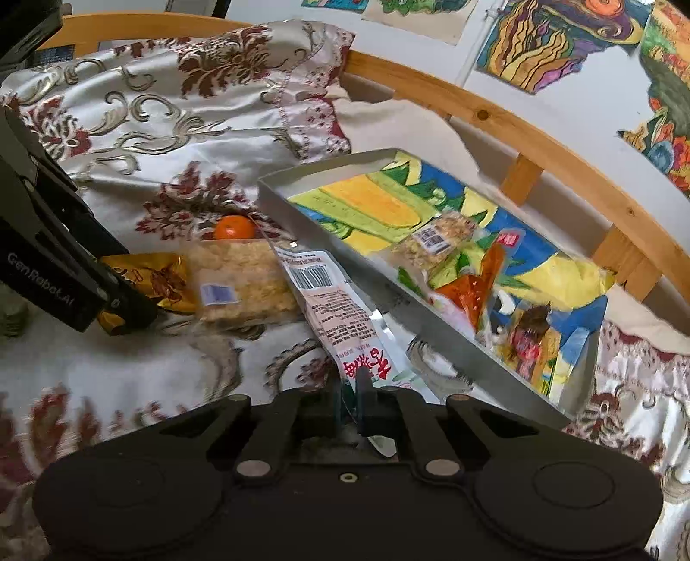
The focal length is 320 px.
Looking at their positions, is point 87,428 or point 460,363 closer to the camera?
point 87,428

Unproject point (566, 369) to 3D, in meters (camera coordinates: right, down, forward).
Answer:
(0.197, 0.064, 0.239)

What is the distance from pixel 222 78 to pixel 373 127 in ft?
0.815

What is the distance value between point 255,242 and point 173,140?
0.161 meters

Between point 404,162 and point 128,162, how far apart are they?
366 millimetres

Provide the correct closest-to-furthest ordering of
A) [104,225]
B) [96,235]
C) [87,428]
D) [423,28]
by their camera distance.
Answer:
[87,428]
[96,235]
[104,225]
[423,28]

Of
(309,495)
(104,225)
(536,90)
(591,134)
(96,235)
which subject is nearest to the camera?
(309,495)

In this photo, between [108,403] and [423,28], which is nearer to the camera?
[108,403]

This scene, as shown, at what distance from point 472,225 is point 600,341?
192mm

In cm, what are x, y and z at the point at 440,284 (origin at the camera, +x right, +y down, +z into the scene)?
(7.3, -1.1, 25.1)

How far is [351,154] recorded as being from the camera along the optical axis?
1.372 feet

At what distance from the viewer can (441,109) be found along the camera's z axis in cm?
47.4

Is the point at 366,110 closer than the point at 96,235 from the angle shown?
No

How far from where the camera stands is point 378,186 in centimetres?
40.6

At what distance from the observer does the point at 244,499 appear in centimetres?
4.6

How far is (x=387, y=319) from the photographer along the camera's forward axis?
0.249m

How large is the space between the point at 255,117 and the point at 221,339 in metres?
0.339

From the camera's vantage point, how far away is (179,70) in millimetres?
301

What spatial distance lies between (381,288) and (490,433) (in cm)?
18.4

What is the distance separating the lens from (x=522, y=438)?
6.2cm

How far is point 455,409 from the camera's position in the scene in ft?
0.267

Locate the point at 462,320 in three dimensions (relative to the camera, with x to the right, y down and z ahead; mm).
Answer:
(80, 16, 217)

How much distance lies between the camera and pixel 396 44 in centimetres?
52.6
